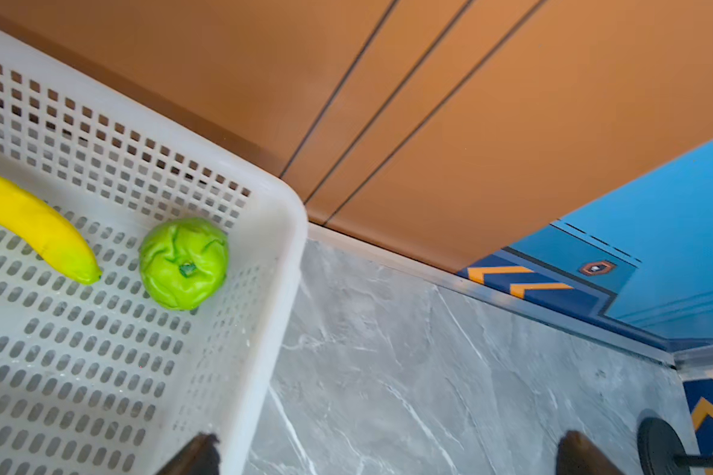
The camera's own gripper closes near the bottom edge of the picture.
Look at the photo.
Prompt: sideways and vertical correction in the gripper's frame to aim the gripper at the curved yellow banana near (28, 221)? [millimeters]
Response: left by 247 mm, down by 36 mm

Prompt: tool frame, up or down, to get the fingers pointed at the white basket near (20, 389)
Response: down

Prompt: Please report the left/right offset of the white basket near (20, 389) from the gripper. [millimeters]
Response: left by 246 mm

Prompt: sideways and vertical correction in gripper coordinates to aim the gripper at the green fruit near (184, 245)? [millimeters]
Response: left by 146 mm, down by 57 mm

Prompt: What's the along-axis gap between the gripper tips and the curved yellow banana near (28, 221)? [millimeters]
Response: 194 mm

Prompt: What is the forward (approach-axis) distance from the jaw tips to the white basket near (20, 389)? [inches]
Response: 5.5 in

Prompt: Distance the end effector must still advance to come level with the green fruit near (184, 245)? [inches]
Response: 7.8 in

